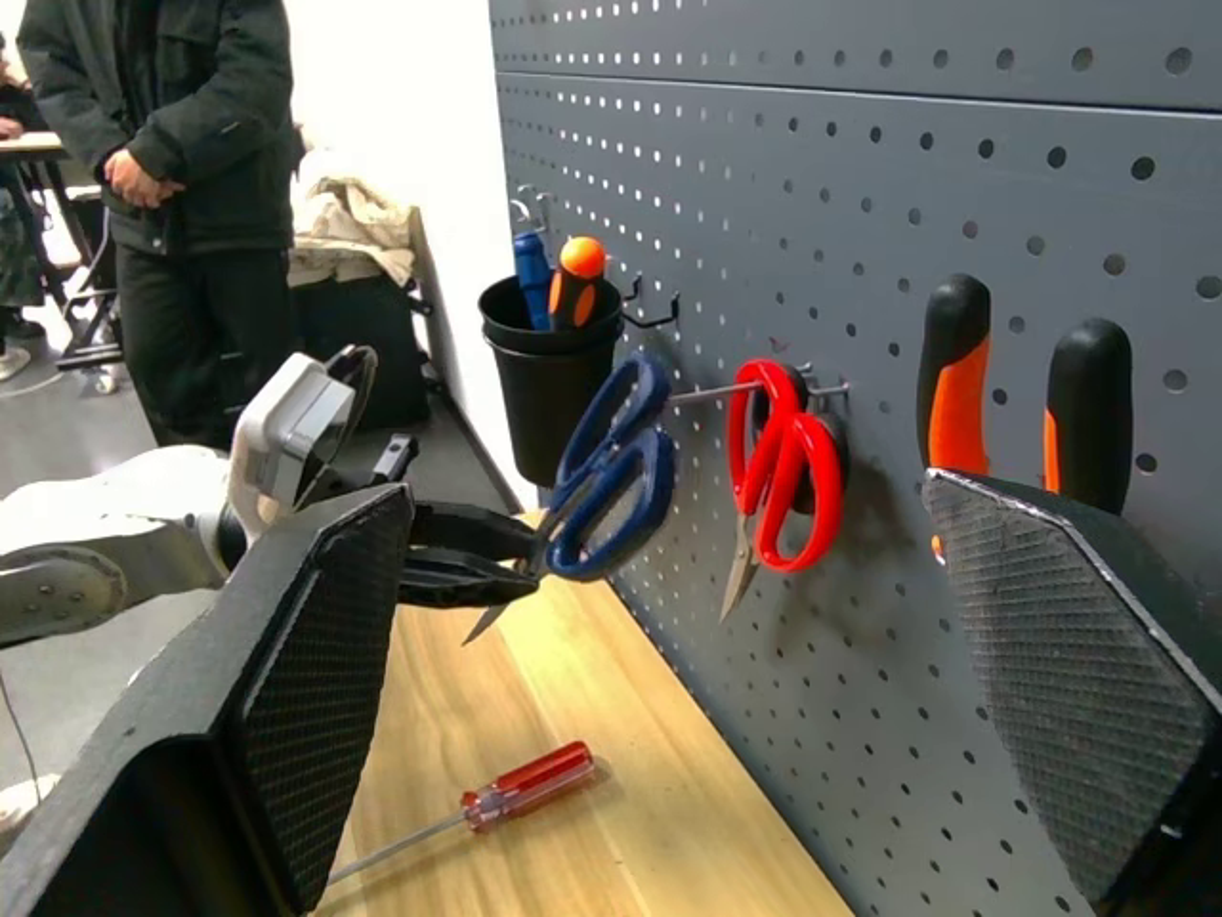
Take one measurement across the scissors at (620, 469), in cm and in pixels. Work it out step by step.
Physical size ≈ 8.4 cm
Edges: (577, 579), (661, 368)
Size in the image = √((661 − 577)² + (579 − 368)²) = 227 px
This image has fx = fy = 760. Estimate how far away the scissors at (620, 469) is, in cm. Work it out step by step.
Distance = focal length × physical size ÷ size in the image = 760 × 8.4 ÷ 227 = 28.1 cm
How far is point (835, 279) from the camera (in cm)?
28.6
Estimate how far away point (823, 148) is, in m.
0.273
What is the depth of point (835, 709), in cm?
36.4
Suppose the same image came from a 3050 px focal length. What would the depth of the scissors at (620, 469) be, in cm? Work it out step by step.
Distance = focal length × physical size ÷ size in the image = 3050 × 8.4 ÷ 227 = 112.9 cm
